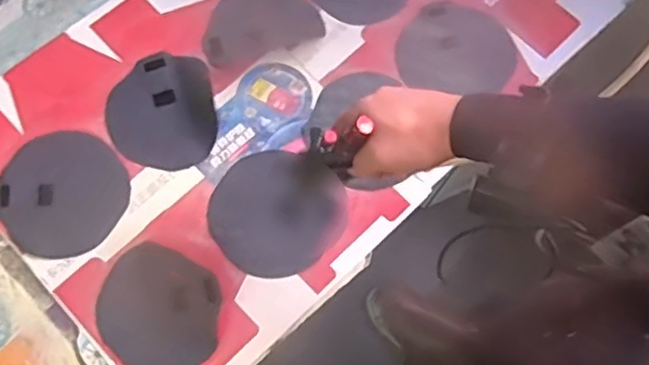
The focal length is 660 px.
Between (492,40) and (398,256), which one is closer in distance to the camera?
(492,40)

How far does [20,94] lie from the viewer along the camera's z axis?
815 millimetres

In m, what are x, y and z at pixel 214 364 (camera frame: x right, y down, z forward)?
(-0.121, 0.200, 0.724)

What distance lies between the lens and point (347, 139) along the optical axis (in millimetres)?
536

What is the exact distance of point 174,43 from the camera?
0.840 m

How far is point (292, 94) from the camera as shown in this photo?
82.7cm

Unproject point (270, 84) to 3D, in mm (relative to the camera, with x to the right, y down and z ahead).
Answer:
(-68, -124, 829)

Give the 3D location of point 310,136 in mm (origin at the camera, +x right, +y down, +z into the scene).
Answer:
(-18, -56, 808)

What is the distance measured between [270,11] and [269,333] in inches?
16.12

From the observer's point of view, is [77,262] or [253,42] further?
[253,42]

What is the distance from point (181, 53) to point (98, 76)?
0.345ft

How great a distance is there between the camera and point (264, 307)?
0.744 meters

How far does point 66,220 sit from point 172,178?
0.425 feet

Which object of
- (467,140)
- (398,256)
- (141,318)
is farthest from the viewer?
(398,256)

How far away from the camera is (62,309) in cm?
74.0

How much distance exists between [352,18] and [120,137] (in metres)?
0.336

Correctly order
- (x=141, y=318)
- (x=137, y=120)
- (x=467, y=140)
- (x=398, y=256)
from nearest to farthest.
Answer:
(x=467, y=140), (x=141, y=318), (x=137, y=120), (x=398, y=256)

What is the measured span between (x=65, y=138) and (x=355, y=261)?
0.382 metres

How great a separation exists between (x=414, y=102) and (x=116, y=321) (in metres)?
0.419

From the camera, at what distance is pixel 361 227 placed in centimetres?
78.0

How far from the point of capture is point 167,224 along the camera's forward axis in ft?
2.502

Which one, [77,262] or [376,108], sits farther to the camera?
[77,262]

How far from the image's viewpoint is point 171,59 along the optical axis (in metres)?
0.828
